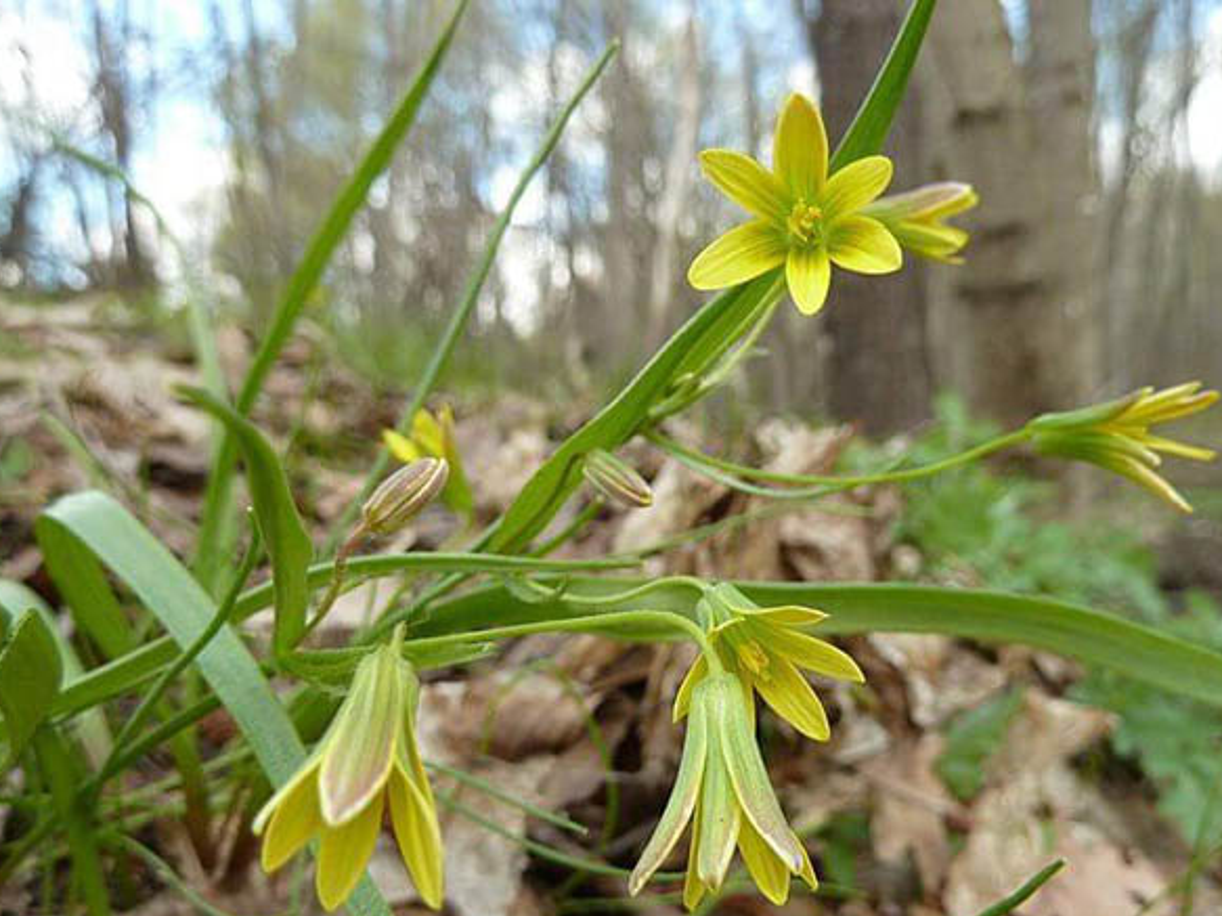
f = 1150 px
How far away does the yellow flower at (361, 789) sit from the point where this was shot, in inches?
Roughly 3.6 inches

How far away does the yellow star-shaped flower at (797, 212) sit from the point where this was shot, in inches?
Roughly 4.7 inches

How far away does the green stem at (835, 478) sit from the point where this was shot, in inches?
Roughly 5.1 inches

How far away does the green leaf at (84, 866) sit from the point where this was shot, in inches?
Roughly 5.4 inches

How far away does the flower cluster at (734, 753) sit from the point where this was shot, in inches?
Roughly 4.1 inches

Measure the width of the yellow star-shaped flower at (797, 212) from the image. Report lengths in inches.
Roughly 0.9 inches

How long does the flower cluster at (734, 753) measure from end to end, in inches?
Roughly 1.1 inches

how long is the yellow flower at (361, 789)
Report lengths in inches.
Roughly 0.9 inches

